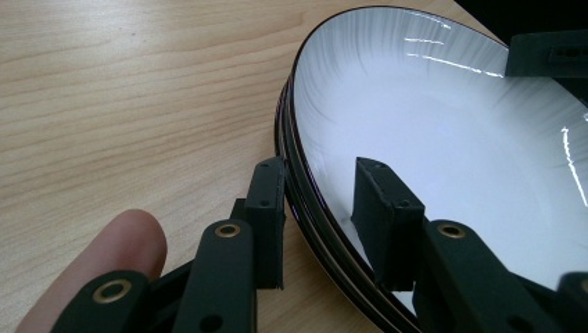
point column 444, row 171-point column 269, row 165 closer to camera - point column 269, row 165
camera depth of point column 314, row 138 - 0.134 m
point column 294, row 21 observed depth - 0.221 m
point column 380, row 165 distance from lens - 0.094 m
